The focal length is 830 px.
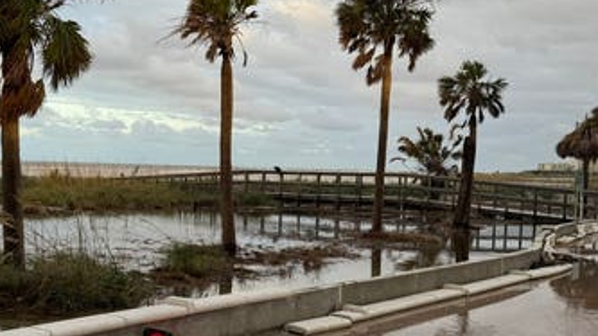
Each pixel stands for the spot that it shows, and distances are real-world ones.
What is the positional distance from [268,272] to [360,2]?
1416cm

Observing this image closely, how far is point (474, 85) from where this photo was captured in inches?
1302

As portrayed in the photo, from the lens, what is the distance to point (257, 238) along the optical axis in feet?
83.3

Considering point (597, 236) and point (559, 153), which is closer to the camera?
point (597, 236)

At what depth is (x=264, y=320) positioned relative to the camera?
9516 millimetres

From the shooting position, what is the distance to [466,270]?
1424cm

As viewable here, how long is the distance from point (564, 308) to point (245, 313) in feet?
19.5

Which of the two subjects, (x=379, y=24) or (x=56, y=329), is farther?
(x=379, y=24)

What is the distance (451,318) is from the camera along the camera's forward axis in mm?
11408

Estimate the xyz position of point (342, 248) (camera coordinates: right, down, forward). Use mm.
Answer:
(1170, 2234, 23045)

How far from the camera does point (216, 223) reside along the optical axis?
29911 mm

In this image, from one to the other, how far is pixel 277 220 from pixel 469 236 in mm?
7952

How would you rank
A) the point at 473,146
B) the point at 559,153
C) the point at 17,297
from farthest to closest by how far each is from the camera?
the point at 559,153
the point at 473,146
the point at 17,297

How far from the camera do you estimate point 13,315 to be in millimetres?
9974

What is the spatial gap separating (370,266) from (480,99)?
15608mm

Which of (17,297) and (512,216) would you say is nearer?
(17,297)

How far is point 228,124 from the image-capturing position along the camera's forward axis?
67.4 ft

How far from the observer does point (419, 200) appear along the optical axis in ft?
136

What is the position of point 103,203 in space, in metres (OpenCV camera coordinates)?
(-8.02, 1.46, 33.43)

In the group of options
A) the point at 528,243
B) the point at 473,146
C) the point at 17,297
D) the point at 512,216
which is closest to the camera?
the point at 17,297

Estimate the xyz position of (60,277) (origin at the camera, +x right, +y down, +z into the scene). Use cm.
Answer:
(-310, 142, 1050)

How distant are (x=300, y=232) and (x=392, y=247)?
4724 mm

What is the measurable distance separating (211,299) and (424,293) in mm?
4838
